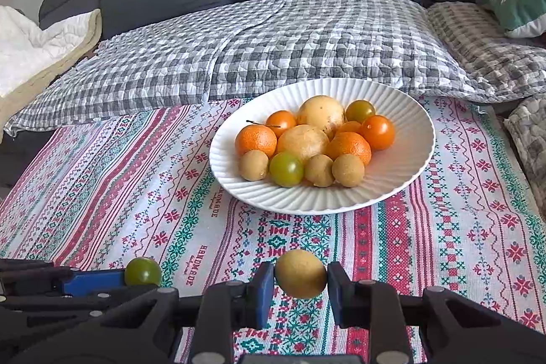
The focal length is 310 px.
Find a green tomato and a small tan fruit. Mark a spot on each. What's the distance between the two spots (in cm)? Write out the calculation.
Green tomato: at (286, 170), depth ≈ 25.4 cm
Small tan fruit: at (347, 166), depth ≈ 24.2 cm
Gap in the image plane ≈ 4.8 cm
Depth gap = 25.4 − 24.2 = 1.2 cm
Distance = √(gap in the image plane² + depth gap²) = √(4.8² + 1.2²) = 4.9 cm
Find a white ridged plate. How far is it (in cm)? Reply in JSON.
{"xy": [396, 166], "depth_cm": 24.9}
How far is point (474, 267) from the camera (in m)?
0.201
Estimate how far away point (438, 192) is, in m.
0.261
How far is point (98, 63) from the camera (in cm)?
60.1
